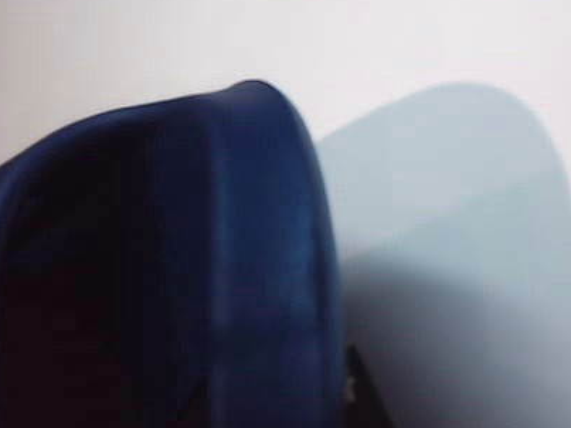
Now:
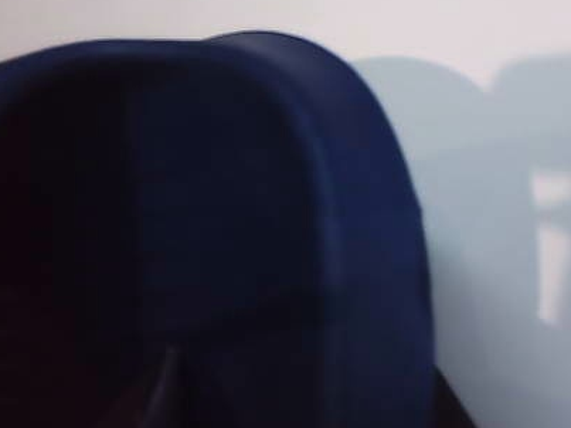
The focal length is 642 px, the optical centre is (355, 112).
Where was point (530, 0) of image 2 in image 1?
[334, 82]
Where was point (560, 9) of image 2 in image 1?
[348, 85]
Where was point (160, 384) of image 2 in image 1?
on the gripper
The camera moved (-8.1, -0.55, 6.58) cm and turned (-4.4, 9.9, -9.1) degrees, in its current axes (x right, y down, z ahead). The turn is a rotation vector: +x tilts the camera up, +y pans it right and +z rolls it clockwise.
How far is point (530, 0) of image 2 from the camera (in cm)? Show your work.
Match in image 1: (334, 82)
Lens distortion: small
Without the rotation = (334, 82) rotated by (4.4, -9.9, 9.1) degrees = (230, 19)
Disparity in x = 230 − 530 = -300 px
Pixels from centre = 230 − 355 = -125 px
Depth = (focal length × move right − pixels from centre × move ahead) / disparity = (642 × (-8.1) − (-125) × 6.58) / (-300) = (-5200.2 − (-822.5)) / (-300) = -4377.7 / (-300) = 14.6 cm
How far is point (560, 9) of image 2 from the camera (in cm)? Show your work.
Match in image 1: (348, 85)
Lens distortion: small
Without the rotation = (348, 85) rotated by (4.4, -9.9, 9.1) degrees = (244, 25)
Disparity in x = 244 − 560 = -316 px
Pixels from centre = 244 − 355 = -111 px
Depth = (focal length × move right − pixels from centre × move ahead) / disparity = (642 × (-8.1) − (-111) × 6.58) / (-316) = (-5200.2 − (-730.38)) / (-316) = -4469.82 / (-316) = 14.1 cm
